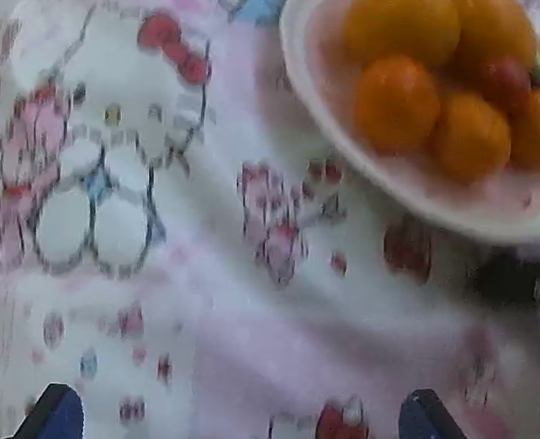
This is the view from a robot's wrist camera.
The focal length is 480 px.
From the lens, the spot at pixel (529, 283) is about 183 mm away.
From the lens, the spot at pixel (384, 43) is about 226 mm away.
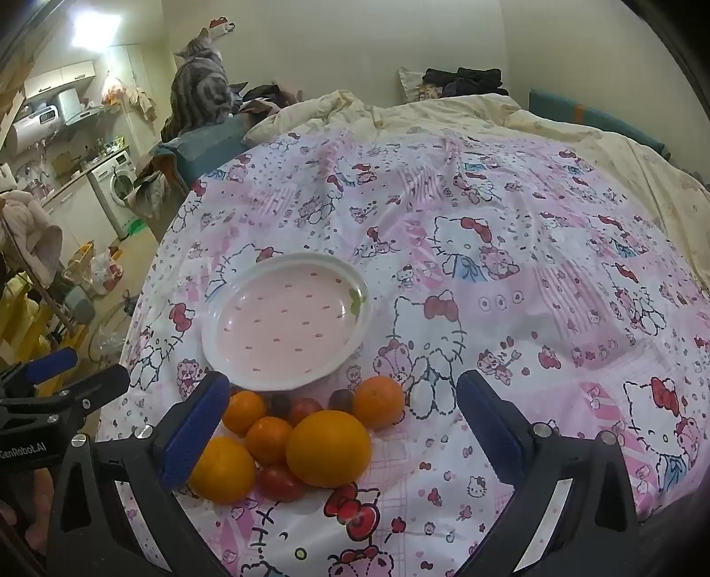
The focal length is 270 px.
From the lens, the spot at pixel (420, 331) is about 270 mm away.
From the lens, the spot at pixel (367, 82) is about 1265 mm away.
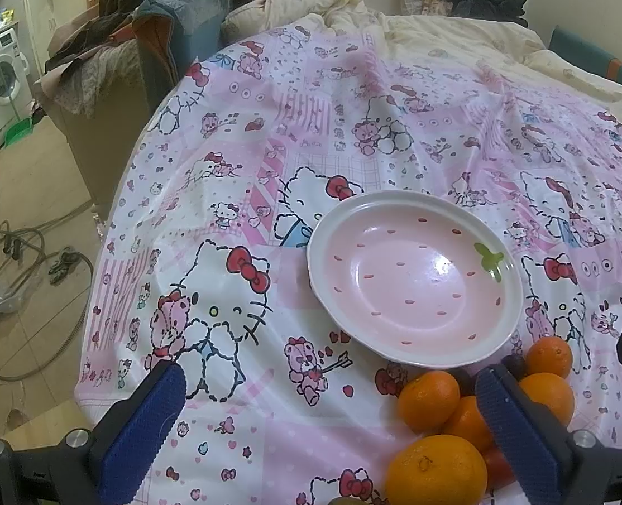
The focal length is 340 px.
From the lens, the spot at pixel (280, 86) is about 516 mm away.
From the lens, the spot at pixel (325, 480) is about 181 mm away.
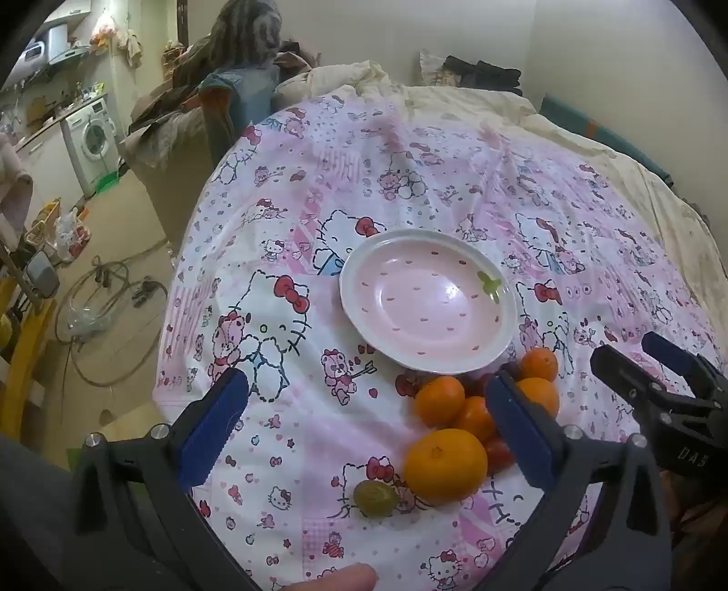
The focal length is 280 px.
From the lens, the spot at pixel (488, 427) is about 197 mm away.
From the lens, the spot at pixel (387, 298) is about 311 mm away.
